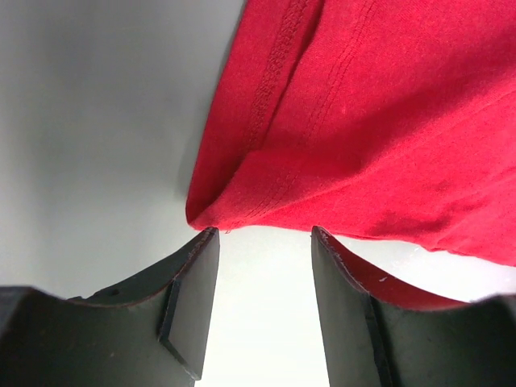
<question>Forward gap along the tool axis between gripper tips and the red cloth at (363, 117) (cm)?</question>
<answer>5.2 cm</answer>
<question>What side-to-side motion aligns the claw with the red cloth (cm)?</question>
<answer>5.0 cm right</answer>
